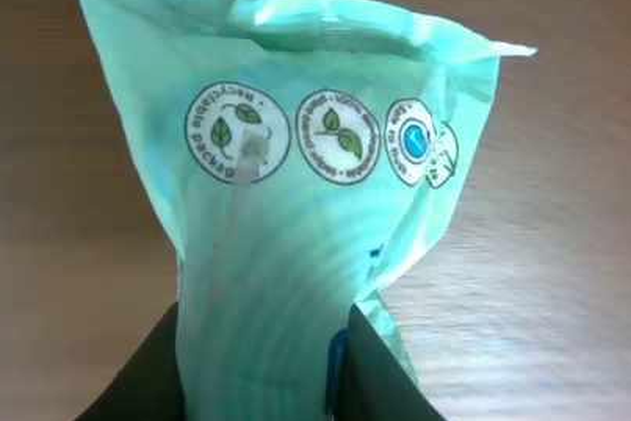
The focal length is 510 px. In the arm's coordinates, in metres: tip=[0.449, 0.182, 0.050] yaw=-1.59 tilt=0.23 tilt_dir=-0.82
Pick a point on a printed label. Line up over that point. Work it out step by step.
Printed label: pixel (234, 108)
Going straight down, the gripper lands at: (257, 330)
Error right in the image ≈ -0.004 m
Error up in the image ≈ 0.042 m
Image right, in the arm's axes = (cos(yaw), sin(yaw)) = (cos(-1.59), sin(-1.59)) = (-0.019, -1.000)
Image up, in the arm's axes = (-sin(yaw), cos(yaw)) = (1.000, -0.019)
Move = error right × image right + error up × image up = -0.004 × (-0.019, -1.000) + 0.042 × (1.000, -0.019) = (0.042, 0.003) m
Target = tip + move = (0.449, 0.182) + (0.042, 0.003) = (0.491, 0.185) m
Length of the move = √(0.042² + 0.003²) = 0.042 m
Already lined up (within 0.02 m)? 0.042 ≥ 0.02, so no
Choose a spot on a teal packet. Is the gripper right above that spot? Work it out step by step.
Teal packet: pixel (302, 100)
Going straight down, the gripper lands at: (257, 330)
Error right in the image ≈ 0.008 m
Error up in the image ≈ 0.042 m
Image right, in the arm's axes = (cos(yaw), sin(yaw)) = (cos(-1.59), sin(-1.59)) = (-0.019, -1.000)
Image up, in the arm's axes = (-sin(yaw), cos(yaw)) = (1.000, -0.019)
Move = error right × image right + error up × image up = 0.008 × (-0.019, -1.000) + 0.042 × (1.000, -0.019) = (0.042, -0.009) m
Target = tip + move = (0.449, 0.182) + (0.042, -0.009) = (0.491, 0.173) m
Length of the move = √(0.042² + (-0.009)²) = 0.043 m
Lined up (within 0.02 m)? 0.043 ≥ 0.02, so no
